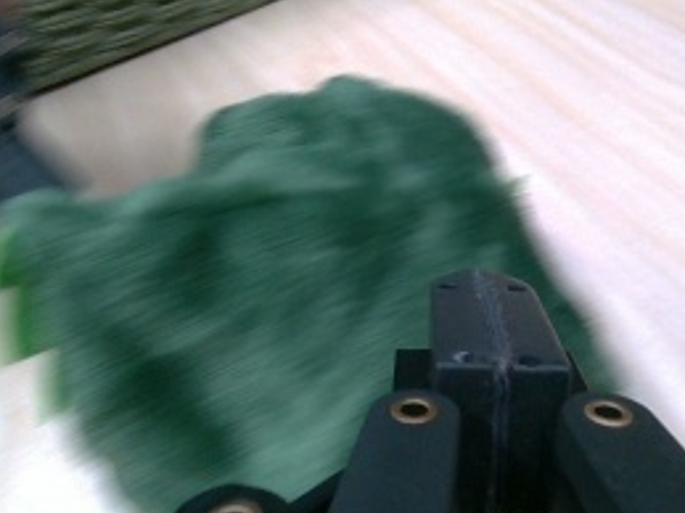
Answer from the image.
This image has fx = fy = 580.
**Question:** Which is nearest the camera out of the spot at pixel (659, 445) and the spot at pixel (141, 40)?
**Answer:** Looks like the spot at pixel (659, 445).

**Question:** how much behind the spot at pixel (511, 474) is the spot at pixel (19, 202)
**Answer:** By about 0.099 meters.

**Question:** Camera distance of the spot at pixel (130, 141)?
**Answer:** I'd estimate 0.303 meters.

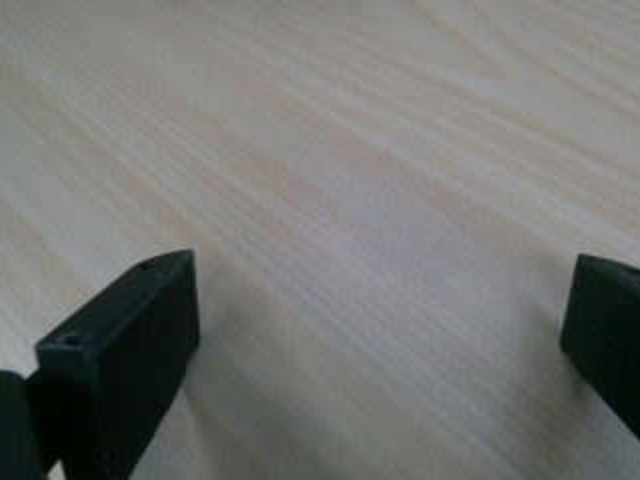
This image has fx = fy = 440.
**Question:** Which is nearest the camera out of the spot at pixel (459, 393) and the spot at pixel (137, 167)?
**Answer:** Looks like the spot at pixel (459, 393).

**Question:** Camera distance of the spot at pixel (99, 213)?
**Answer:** I'd estimate 0.121 meters.

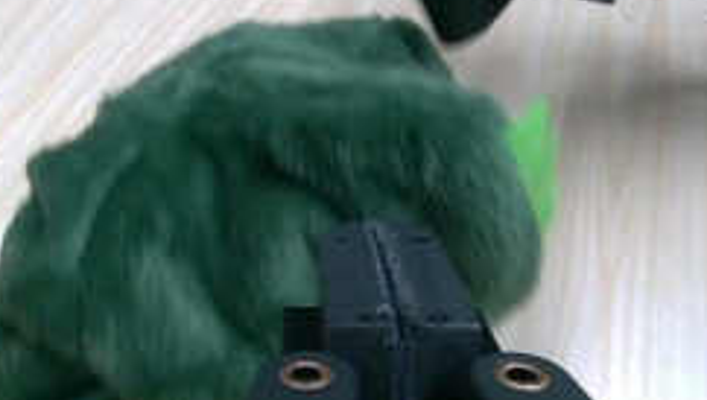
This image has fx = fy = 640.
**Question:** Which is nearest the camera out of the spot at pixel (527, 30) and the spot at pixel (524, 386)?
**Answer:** Looks like the spot at pixel (524, 386).

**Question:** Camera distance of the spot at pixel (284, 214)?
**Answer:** I'd estimate 0.139 meters.

